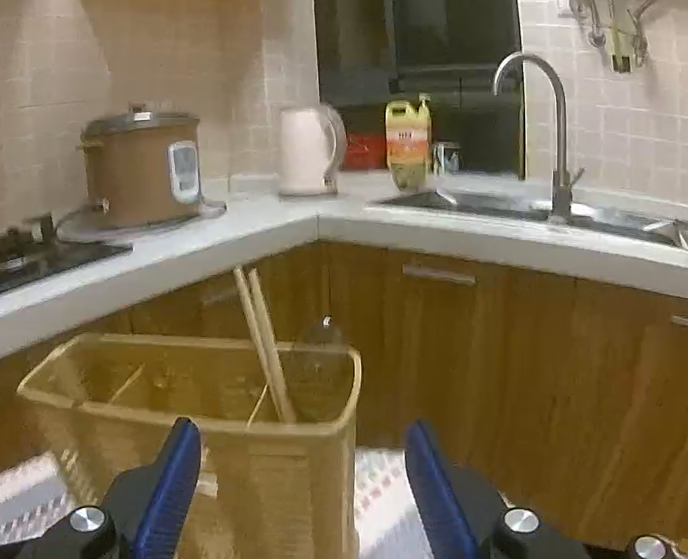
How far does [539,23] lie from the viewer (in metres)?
1.088

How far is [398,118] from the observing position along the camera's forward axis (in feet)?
4.675

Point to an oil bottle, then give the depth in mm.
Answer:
(408, 140), 1418 mm

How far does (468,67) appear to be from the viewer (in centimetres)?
128.3

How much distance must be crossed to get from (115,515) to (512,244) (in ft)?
2.456

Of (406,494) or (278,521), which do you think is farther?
(406,494)

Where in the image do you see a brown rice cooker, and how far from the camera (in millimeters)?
[144,170], 850 millimeters

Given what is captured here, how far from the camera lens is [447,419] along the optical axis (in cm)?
90.9

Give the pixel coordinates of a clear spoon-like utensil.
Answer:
(325,337)

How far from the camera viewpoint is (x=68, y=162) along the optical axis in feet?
3.292

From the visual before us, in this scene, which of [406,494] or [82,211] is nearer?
[406,494]

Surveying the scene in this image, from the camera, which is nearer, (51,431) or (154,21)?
(51,431)

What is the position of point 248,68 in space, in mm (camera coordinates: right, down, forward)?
(-287, -673, 1336)

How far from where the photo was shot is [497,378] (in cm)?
82.8

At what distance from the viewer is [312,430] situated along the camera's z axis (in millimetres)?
184

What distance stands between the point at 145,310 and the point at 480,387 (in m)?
0.619

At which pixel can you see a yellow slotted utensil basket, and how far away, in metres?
(234,433), 0.186 metres

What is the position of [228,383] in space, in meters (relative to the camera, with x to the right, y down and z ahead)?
(-0.068, 0.061, 0.261)

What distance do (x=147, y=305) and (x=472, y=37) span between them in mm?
1215

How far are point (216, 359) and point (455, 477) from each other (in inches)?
7.56

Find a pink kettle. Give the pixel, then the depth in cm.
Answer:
(309, 148), 113.4 cm

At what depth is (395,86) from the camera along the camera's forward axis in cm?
142.9

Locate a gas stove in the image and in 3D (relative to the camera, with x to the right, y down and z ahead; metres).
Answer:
(9, 260), at (-0.558, -0.044, 0.630)
